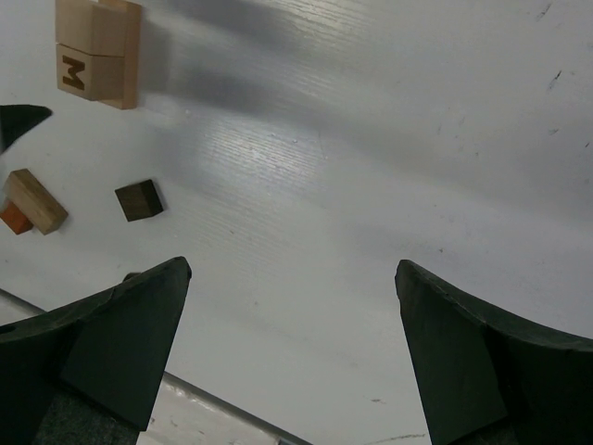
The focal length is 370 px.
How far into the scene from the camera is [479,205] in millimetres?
240

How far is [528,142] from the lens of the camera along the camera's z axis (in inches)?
8.63

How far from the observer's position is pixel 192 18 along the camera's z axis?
25.1 cm

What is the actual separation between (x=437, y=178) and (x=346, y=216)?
6.9 centimetres

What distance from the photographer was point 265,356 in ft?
1.127

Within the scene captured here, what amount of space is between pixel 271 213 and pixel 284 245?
2.8 centimetres

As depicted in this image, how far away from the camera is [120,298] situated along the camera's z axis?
9.9cm

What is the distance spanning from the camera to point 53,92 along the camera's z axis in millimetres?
307

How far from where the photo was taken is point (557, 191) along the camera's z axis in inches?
8.82

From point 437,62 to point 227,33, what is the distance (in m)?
0.140

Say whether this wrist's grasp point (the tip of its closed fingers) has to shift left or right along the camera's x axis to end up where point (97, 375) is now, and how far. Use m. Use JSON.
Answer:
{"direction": "left", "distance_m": 0.044}

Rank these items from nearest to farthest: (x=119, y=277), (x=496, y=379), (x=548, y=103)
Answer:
(x=496, y=379), (x=548, y=103), (x=119, y=277)

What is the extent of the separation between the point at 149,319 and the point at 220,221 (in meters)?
0.193

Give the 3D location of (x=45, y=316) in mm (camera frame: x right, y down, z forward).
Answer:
(-63, 23, 87)

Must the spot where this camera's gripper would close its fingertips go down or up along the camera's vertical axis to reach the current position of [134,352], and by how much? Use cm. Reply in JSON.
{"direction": "down", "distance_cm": 2.0}

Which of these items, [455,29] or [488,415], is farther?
[455,29]

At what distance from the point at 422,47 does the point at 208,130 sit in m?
0.160

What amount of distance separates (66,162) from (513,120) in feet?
1.188

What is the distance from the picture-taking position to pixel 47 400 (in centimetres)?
7.0

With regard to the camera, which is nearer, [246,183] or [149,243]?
[246,183]

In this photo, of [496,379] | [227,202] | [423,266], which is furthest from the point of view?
[227,202]

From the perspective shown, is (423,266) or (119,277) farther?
(119,277)

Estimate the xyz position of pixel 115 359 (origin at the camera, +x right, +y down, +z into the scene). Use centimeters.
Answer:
(-5.0, 3.6, 9.5)

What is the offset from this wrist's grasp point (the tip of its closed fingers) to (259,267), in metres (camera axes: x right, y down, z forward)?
(-0.032, 0.021, 0.160)

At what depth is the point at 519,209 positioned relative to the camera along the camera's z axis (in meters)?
0.234

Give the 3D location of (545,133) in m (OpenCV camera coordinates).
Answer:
(0.144, -0.052, 0.215)

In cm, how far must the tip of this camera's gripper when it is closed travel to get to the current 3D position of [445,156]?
14.3
